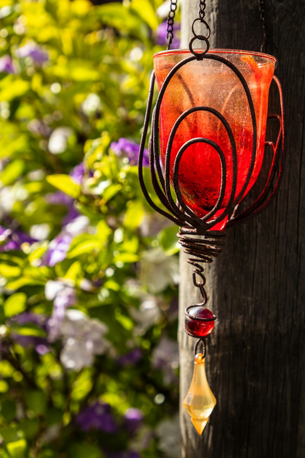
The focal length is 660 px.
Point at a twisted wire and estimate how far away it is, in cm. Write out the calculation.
Location: (201, 253)
Edge pixels: (200, 305), (206, 231)
Size in pixels = √((206 − 200)² + (305 − 231)²) = 74 px
Real size ≈ 4.6 cm
Distance = focal length × real size / size in pixels = 660 × 4.6 / 74 = 41.0 cm
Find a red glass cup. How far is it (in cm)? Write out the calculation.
Location: (209, 126)
Edge pixels: (212, 228), (218, 49)
Size in pixels = √((218 − 212)² + (228 − 49)²) = 179 px
Real size ≈ 10.6 cm
Distance = focal length × real size / size in pixels = 660 × 10.6 / 179 = 39.1 cm
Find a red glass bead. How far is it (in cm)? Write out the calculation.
Location: (198, 323)
Edge pixels: (194, 305), (204, 336)
Size in pixels = √((204 − 194)² + (336 − 305)²) = 33 px
Real size ≈ 2.1 cm
Distance = focal length × real size / size in pixels = 660 × 2.1 / 33 = 42.0 cm
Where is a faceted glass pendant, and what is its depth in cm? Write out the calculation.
Location: (199, 396)
Edge pixels: (199, 353), (199, 434)
Size in pixels = 434 − 353 = 81 px
Real size ≈ 5.2 cm
Distance = focal length × real size / size in pixels = 660 × 5.2 / 81 = 42.4 cm
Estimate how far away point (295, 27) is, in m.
0.453
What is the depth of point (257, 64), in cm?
38.8
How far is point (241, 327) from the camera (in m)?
0.487
